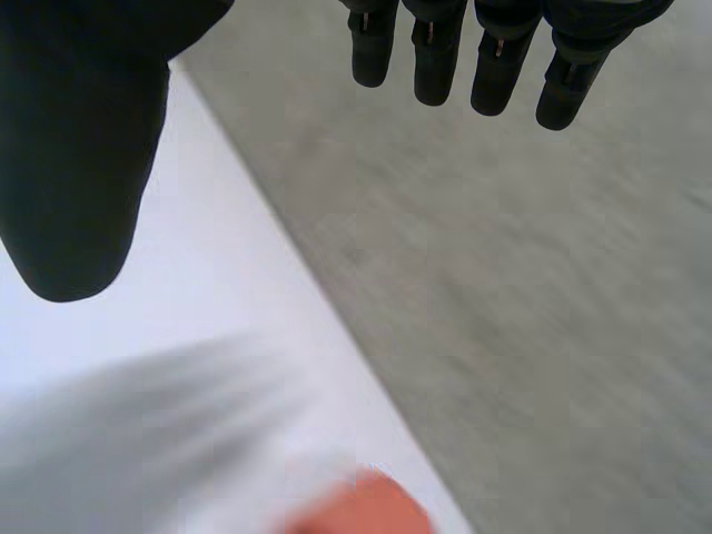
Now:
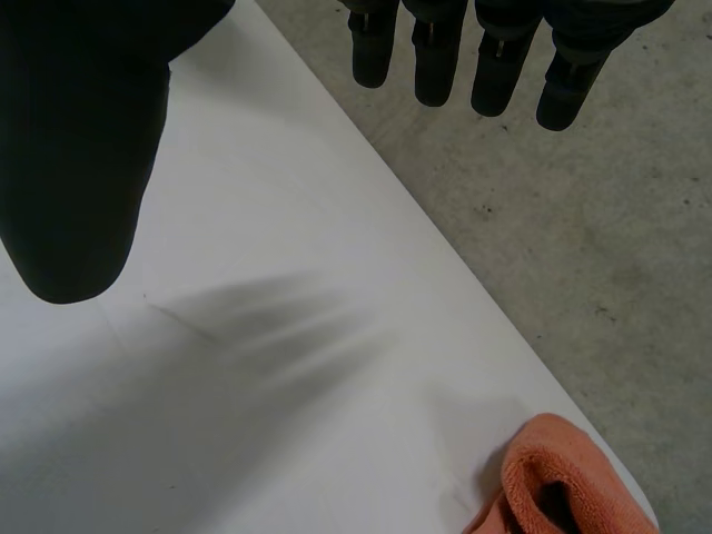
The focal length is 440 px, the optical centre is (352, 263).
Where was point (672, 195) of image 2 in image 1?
[521, 252]
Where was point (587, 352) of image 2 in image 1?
[439, 403]
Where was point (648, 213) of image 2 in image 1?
[500, 267]
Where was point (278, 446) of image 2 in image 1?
out of view
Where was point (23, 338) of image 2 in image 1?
out of view
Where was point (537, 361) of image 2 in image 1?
[390, 410]
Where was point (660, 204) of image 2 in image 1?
[510, 260]
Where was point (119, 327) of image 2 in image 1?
out of view
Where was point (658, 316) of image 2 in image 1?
[504, 370]
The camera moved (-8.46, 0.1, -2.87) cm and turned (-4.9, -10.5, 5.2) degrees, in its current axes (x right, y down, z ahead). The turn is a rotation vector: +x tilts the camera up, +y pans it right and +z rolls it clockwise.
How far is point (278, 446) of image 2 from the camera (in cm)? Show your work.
In image 1: out of view, so can't triangulate
Depth ~ 22.0 cm
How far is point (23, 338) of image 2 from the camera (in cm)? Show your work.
In image 1: out of view, so can't triangulate
Depth ~ 17.2 cm
